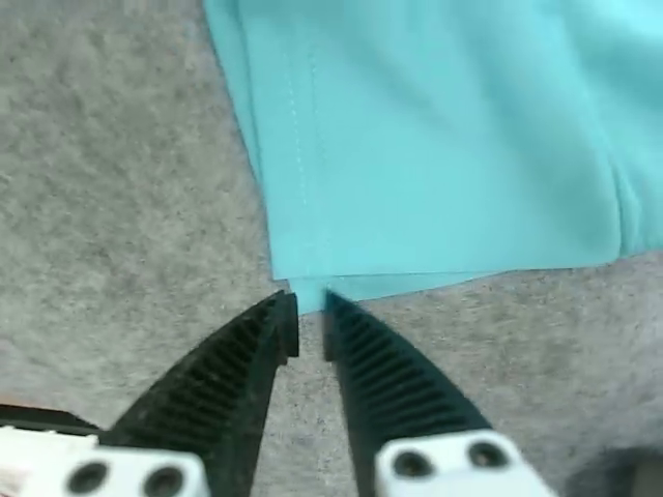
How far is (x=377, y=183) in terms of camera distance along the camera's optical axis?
14.1 cm

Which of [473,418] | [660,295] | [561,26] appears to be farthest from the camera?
[660,295]

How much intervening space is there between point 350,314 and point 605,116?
91 millimetres

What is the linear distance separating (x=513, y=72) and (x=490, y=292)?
6.9 centimetres

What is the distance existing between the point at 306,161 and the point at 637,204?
0.101 meters

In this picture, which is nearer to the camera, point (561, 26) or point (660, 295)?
point (561, 26)

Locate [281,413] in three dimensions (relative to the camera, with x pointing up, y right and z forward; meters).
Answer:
(-0.065, -0.017, 0.179)

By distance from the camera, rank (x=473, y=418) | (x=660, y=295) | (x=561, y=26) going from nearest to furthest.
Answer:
(x=473, y=418)
(x=561, y=26)
(x=660, y=295)

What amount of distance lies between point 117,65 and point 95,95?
0.035 feet

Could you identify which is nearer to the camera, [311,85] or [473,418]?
[473,418]

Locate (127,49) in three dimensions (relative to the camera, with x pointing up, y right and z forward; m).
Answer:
(0.051, -0.052, 0.124)

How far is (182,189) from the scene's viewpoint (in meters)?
0.141

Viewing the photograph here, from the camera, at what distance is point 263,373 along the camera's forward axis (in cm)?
10.4

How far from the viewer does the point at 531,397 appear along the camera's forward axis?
0.581 feet

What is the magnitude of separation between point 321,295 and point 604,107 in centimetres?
10.0

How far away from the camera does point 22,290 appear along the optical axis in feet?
0.499

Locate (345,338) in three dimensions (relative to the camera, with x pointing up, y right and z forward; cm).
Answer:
(-2.3, 0.5, 11.4)

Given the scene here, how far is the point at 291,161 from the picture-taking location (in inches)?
5.43

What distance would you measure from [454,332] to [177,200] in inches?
4.03

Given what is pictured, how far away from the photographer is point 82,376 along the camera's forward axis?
0.167 metres

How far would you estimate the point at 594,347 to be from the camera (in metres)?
0.168

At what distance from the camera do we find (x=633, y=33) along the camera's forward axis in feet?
0.409

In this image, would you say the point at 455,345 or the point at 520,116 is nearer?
the point at 520,116
